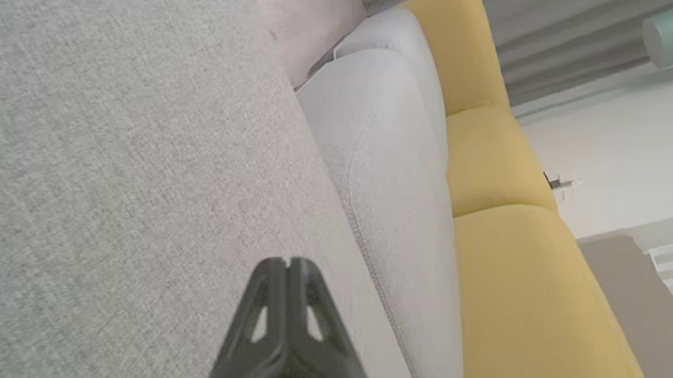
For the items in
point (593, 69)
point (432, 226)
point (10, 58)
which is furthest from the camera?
point (593, 69)

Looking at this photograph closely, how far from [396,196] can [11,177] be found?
67.8 cm

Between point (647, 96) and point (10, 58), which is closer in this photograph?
point (10, 58)

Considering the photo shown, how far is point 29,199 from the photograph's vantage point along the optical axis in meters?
0.141

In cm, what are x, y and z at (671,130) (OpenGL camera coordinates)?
(150.8, 26.0, -250.1)

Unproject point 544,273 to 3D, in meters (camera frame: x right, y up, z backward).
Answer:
(0.512, -0.211, -1.324)

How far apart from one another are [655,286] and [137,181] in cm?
178.1

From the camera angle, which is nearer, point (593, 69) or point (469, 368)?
point (469, 368)

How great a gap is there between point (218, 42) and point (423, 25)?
2639 millimetres

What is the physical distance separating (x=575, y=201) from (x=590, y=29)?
68.37 inches

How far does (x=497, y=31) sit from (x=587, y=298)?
8.777ft

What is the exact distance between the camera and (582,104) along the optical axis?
126.87 inches

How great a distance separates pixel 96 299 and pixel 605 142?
2.846m

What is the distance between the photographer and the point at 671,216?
1879mm

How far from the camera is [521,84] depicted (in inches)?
144.05

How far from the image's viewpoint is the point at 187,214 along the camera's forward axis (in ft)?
0.700

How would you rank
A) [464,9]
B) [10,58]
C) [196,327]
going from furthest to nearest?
[464,9]
[196,327]
[10,58]

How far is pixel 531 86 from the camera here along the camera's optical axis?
11.995 feet

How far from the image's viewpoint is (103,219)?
16.6cm

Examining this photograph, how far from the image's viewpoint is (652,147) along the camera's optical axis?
2411mm

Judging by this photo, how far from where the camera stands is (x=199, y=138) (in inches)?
9.51

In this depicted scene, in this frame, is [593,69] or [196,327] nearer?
[196,327]

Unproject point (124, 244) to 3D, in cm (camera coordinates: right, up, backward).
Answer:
(-7.3, -1.9, -17.2)
